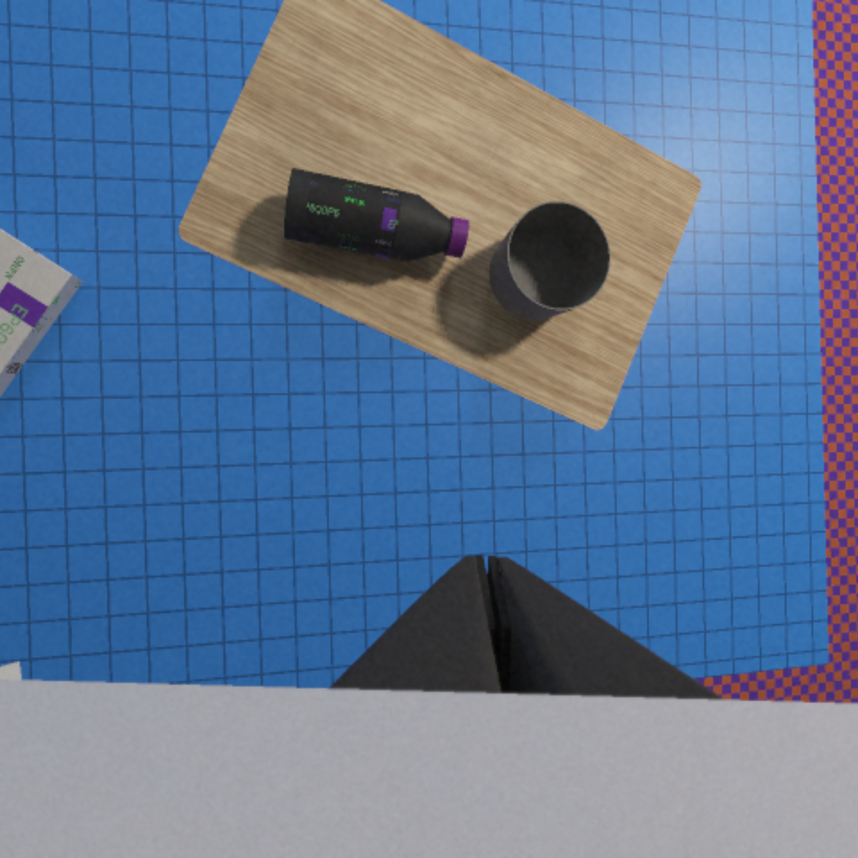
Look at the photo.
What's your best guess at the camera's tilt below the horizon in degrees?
80

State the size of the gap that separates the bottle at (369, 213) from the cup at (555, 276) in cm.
3

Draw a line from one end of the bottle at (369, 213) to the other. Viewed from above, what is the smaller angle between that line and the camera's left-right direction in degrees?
8

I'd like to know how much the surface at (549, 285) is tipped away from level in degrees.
0

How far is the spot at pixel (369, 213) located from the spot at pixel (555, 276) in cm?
17

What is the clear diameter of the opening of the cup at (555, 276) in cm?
8

